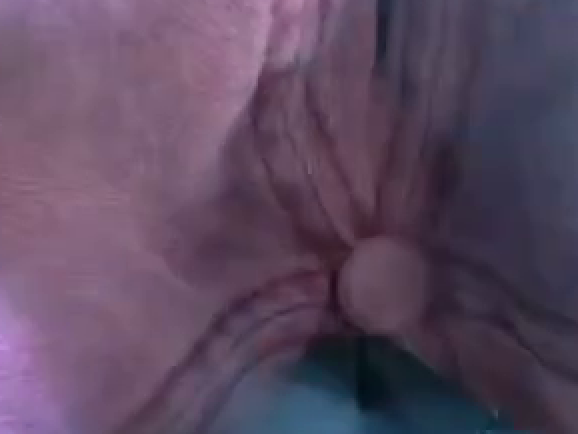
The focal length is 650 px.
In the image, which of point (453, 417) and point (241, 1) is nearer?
point (453, 417)

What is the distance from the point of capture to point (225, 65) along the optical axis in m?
0.102

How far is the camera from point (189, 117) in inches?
4.05

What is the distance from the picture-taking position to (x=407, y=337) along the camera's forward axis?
0.362ft

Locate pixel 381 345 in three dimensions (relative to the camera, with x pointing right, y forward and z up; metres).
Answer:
(0.014, 0.099, -0.020)

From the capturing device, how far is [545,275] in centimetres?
9.8

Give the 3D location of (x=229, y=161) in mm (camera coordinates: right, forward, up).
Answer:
(-10, 108, 9)

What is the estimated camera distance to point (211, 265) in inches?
4.31

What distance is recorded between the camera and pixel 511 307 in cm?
10.4

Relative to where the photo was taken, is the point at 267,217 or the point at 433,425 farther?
the point at 267,217

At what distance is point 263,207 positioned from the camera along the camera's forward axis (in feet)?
0.363

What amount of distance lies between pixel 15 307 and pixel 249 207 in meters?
0.040

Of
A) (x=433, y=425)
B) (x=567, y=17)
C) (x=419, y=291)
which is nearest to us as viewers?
(x=433, y=425)

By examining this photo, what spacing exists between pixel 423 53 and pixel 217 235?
0.045 metres

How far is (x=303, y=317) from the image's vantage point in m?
0.110

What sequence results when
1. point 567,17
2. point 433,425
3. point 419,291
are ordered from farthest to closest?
1. point 419,291
2. point 567,17
3. point 433,425

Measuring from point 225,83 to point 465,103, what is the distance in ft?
0.126

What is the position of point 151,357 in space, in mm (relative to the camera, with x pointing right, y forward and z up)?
(-22, 103, -22)

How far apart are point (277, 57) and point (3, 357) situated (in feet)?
0.203

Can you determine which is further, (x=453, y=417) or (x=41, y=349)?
(x=41, y=349)

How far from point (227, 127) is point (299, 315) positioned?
33mm

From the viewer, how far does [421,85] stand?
0.108 meters

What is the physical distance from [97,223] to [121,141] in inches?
0.52
